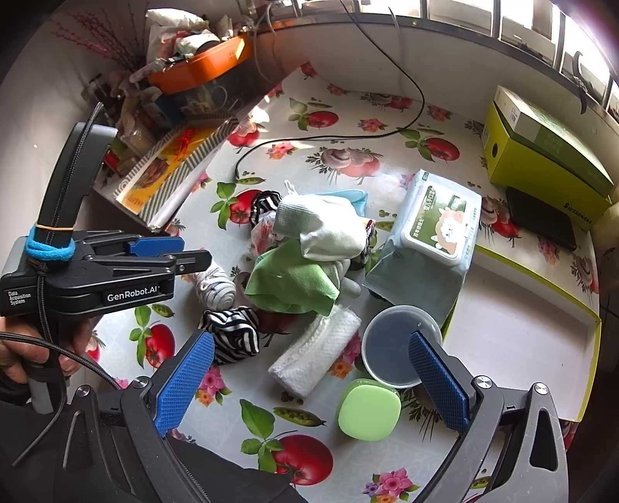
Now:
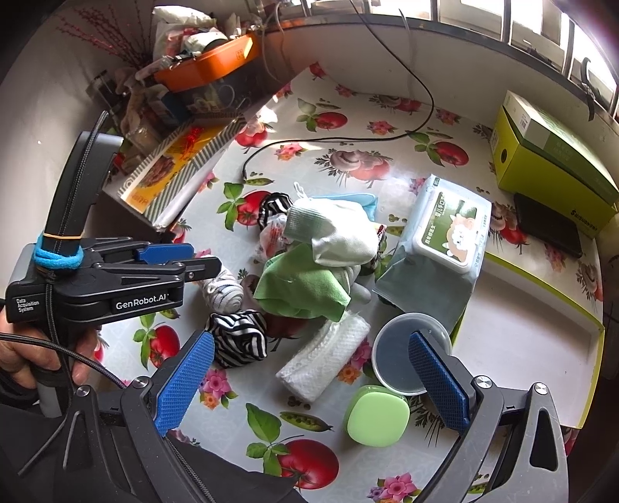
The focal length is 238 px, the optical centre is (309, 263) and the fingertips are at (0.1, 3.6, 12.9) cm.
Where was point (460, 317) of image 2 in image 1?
[451, 309]
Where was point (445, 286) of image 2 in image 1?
[434, 278]
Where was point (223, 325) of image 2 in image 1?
[215, 322]
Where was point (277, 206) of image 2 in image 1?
[268, 203]
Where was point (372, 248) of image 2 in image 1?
[359, 242]
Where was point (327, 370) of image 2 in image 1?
[318, 365]
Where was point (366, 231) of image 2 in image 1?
[354, 225]
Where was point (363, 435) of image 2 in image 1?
[355, 430]
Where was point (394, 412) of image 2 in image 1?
[386, 406]
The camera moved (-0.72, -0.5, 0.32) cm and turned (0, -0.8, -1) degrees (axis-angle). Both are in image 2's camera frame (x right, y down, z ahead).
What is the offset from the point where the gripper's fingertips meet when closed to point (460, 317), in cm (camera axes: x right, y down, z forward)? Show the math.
Same point in image 1: (451, 309)
Lens distortion: too large to triangulate
Depth ≈ 19.5 cm
Right of the camera ≈ 14.8 cm
Down from the camera ≈ 5.3 cm
From the fingertips = (right, down, depth) - fingertips = (14.8, 5.3, 19.5) - (0.1, 3.6, 12.9) = (14.7, 1.7, 6.6) cm
Between the fingers? no
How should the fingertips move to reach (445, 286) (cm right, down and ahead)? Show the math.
Same point in image 1: (434, 278)
Lens distortion: too large to triangulate
Depth ≈ 19.8 cm
Right of the camera ≈ 12.8 cm
Down from the camera ≈ 2.2 cm
From the fingertips = (right, down, depth) - fingertips = (12.8, 2.2, 19.8) - (0.1, 3.6, 12.9) = (12.7, -1.4, 6.9) cm
Between the fingers? no
